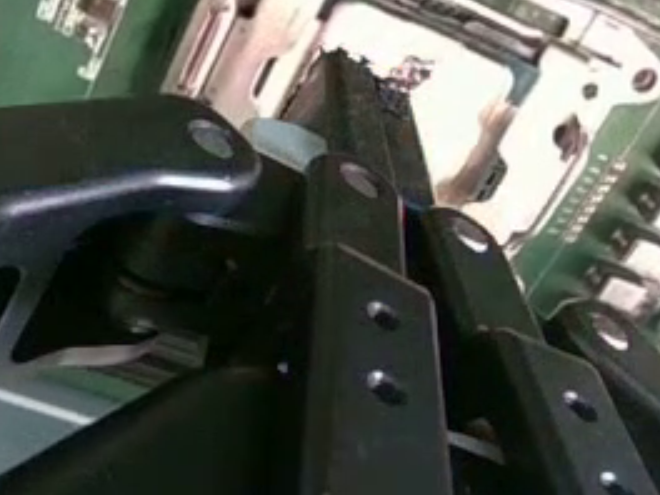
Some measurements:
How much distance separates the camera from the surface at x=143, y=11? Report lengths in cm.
It's roughly 18.4 centimeters from the lens.
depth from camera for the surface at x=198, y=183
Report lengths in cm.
10.5 centimeters or so.
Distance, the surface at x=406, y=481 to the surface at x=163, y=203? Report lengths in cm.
About 4.2 centimeters.
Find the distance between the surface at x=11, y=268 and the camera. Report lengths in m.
About 0.094 meters.
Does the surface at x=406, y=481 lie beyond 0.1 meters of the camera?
Nope.
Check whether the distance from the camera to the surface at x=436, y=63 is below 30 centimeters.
Yep.
